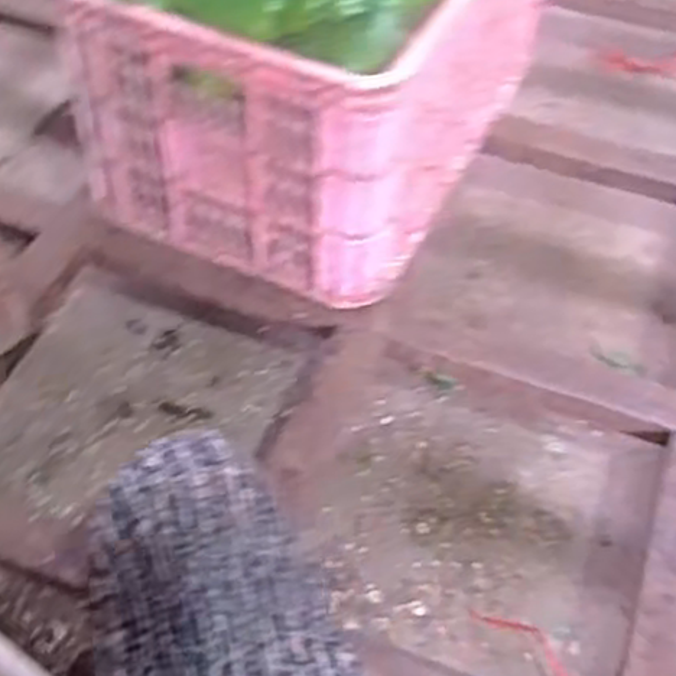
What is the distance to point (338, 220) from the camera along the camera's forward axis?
0.98 meters

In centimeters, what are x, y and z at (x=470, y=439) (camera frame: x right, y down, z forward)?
(13.6, 10.4, 111.3)

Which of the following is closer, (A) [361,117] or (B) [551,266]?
(A) [361,117]

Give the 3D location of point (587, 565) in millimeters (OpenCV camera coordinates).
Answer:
(235, 213, 1024)

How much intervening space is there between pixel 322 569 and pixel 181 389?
0.24 metres

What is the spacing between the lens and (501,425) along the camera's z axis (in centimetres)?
110.6

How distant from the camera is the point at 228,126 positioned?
3.098ft

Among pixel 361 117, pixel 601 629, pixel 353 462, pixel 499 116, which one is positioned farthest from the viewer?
pixel 499 116

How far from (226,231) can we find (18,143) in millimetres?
444

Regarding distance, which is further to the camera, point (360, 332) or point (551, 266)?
point (551, 266)

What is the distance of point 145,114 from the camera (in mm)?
1021

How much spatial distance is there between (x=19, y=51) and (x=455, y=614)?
3.015 ft

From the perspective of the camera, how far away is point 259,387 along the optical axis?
44.76 inches

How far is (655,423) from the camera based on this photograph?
100.4 cm

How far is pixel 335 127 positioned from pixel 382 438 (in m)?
0.36

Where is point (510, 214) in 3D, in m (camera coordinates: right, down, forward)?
(0.214, -0.153, 1.317)

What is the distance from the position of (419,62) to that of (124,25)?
0.26 metres

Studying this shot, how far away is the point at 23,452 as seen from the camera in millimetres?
1080

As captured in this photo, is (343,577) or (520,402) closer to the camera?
(343,577)

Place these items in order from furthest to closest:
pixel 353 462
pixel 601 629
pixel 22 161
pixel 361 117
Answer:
pixel 22 161
pixel 353 462
pixel 601 629
pixel 361 117

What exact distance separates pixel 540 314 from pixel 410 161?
0.32m

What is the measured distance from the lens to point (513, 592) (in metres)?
1.02

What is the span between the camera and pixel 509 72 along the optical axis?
4.008 feet
